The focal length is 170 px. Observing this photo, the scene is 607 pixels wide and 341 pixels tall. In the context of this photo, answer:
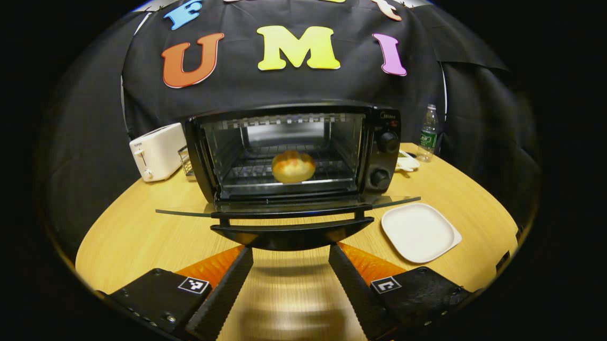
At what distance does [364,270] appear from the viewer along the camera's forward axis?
0.290 ft

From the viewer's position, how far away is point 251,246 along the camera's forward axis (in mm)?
119

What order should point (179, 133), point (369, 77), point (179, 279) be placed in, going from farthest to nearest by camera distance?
point (369, 77) → point (179, 133) → point (179, 279)

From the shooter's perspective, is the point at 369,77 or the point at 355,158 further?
the point at 369,77

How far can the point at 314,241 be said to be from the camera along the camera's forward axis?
0.389 ft

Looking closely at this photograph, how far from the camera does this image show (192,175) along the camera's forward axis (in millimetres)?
382

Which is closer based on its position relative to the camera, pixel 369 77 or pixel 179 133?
pixel 179 133

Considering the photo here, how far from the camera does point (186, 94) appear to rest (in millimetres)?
494

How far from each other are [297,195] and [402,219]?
19.2 centimetres

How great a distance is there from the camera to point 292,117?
21.5 centimetres

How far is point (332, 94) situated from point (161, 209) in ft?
2.255

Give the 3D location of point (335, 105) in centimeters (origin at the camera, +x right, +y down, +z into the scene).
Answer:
(4.4, -9.8, 21.0)

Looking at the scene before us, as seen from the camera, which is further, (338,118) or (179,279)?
(338,118)

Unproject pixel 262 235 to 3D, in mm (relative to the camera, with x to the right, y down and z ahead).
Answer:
(-29, 53, 111)

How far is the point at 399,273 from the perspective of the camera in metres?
0.075

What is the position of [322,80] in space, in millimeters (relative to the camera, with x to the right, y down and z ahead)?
(76, -392, 565)

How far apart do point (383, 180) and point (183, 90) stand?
760 millimetres

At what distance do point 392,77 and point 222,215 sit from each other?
842 mm

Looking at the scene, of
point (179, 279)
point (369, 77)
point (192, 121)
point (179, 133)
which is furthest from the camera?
point (369, 77)

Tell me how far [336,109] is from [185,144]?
546mm

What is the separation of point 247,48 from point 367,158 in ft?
2.111

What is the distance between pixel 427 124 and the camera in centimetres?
39.9

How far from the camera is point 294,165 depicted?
0.264 meters
